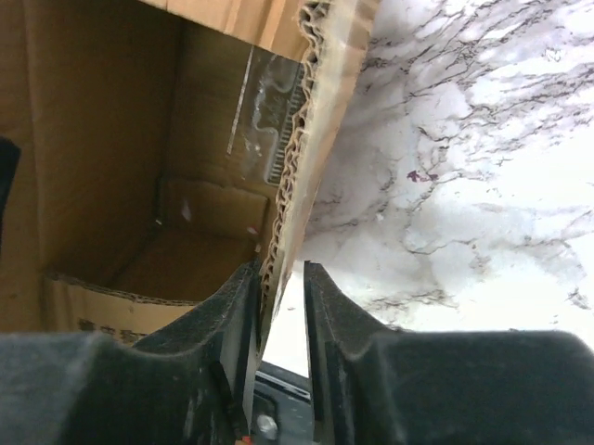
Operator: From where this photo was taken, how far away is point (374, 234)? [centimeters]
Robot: Approx. 32.0 cm
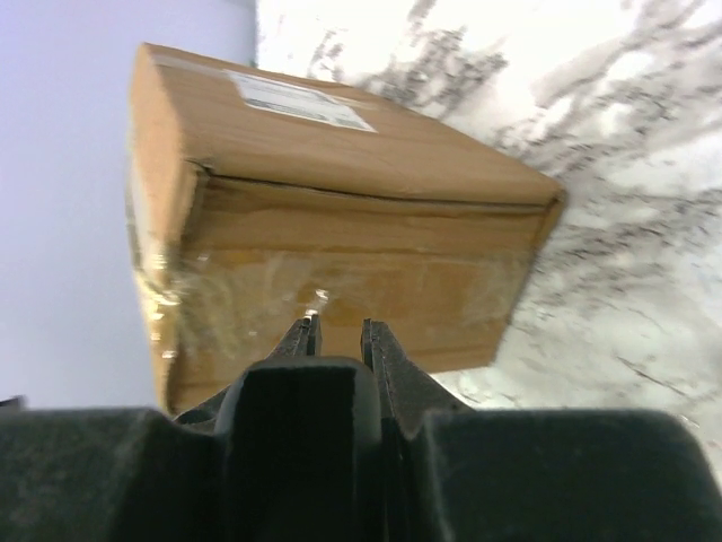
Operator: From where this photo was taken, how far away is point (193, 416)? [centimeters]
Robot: Approx. 7.7 cm
